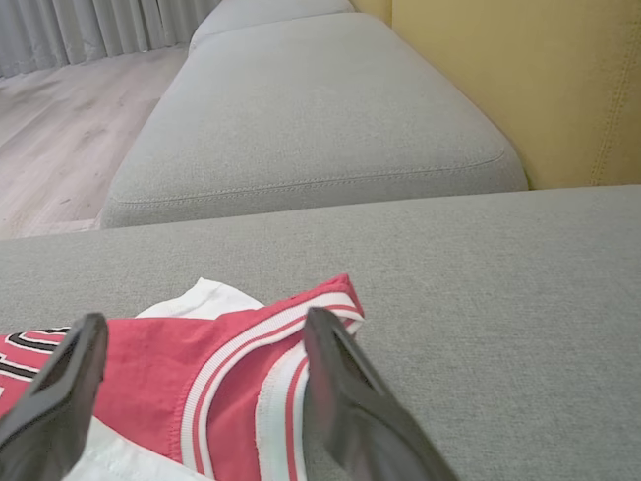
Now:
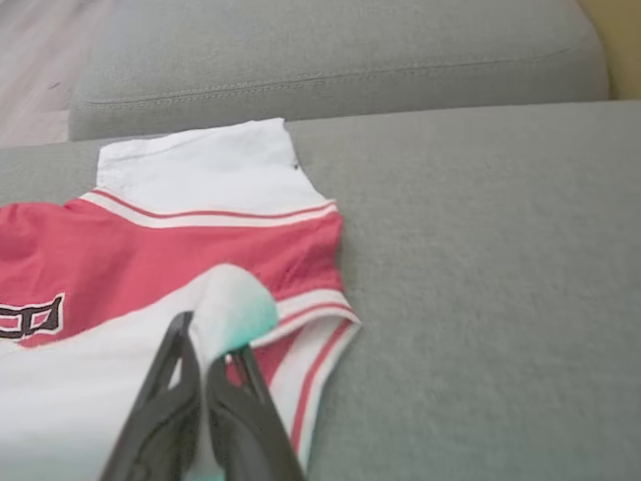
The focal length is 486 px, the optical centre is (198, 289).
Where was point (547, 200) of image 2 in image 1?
[479, 247]
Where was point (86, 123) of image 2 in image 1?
[119, 218]
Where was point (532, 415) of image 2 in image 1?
[480, 366]
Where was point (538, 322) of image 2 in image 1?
[478, 315]
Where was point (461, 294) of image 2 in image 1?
[426, 302]
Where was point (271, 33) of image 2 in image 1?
[268, 152]
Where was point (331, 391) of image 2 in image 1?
hidden
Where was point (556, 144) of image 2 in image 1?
[483, 215]
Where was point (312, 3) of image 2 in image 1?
[297, 131]
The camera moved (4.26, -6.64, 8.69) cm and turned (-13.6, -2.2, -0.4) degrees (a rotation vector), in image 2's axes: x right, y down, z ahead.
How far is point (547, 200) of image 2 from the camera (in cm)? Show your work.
Same point in image 1: (479, 247)
Lens distortion: small
Without the rotation = (479, 247) rotated by (13.6, 2.2, 0.4) degrees = (521, 126)
Shift in y = 126 - 200 = -74 px
Pixels from centre = 126 - 289 = -163 px
Depth = (focal length * move down - pixels from centre * move ahead) / shift = (486 * (-6.64) - (-163) * 8.69) / (-74) = (-3227.04 - (-1416.47)) / (-74) = -1810.57 / (-74) = 24.5 cm
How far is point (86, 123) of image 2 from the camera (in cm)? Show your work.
Same point in image 1: (119, 218)
Lens distortion: small
Without the rotation = (119, 218) rotated by (13.6, 2.2, 0.4) degrees = (134, 94)
Shift in x = 134 - 86 = 48 px
Pixels from centre = 134 - 198 = -64 px
Depth = (focal length * move right - pixels from centre * move ahead) / shift = (486 * 4.26 - (-64) * 8.69) / 48 = (2070.36 - (-556.16)) / 48 = 2626.52 / 48 = 54.7 cm
